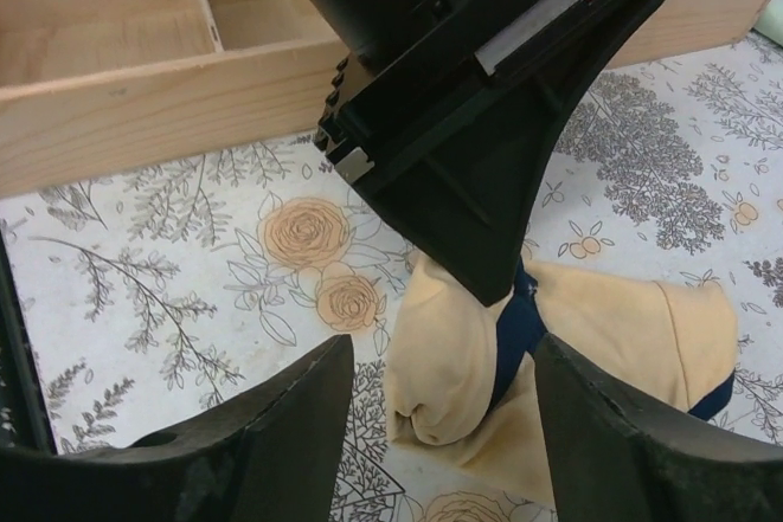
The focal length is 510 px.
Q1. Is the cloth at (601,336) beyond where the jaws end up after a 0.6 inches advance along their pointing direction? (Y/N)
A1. Y.

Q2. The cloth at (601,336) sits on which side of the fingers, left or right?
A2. Right.

